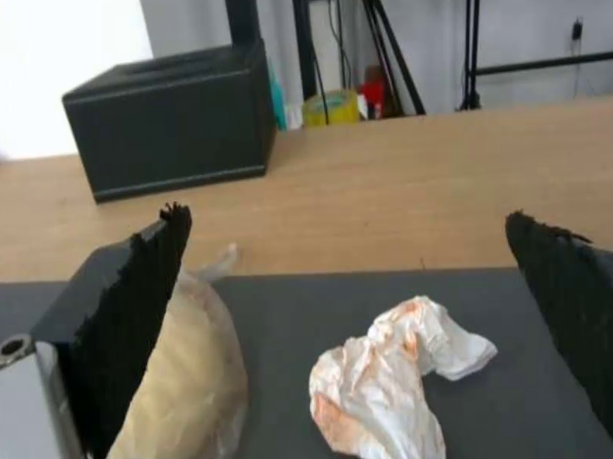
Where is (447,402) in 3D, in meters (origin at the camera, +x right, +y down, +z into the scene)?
(0.070, 0.065, 0.186)

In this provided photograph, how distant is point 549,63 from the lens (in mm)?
2443

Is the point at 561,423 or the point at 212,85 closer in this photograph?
the point at 561,423

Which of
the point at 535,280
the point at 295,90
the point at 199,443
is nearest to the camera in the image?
the point at 535,280

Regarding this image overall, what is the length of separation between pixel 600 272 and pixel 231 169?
0.384 metres

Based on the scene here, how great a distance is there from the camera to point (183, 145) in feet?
1.384

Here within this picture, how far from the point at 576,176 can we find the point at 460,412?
0.790 ft

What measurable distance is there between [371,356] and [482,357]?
0.060m

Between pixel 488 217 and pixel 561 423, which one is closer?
pixel 561 423

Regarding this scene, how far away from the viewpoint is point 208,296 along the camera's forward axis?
21.9cm

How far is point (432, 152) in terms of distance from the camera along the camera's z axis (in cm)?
39.1

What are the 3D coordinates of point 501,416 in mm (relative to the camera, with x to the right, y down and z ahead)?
(93, 67, 178)

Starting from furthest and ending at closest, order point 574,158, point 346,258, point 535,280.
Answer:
point 574,158, point 346,258, point 535,280

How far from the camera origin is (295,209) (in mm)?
353

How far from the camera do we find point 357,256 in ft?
0.930

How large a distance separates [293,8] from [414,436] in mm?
1113

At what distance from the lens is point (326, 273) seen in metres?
0.269

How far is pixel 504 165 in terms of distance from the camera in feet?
1.160

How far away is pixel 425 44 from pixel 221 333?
2.666m

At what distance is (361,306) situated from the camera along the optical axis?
0.238 m

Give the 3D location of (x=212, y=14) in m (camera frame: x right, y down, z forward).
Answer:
(-0.166, -0.287, 0.663)

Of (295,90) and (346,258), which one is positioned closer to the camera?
(346,258)

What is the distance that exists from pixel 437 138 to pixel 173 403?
34.6cm
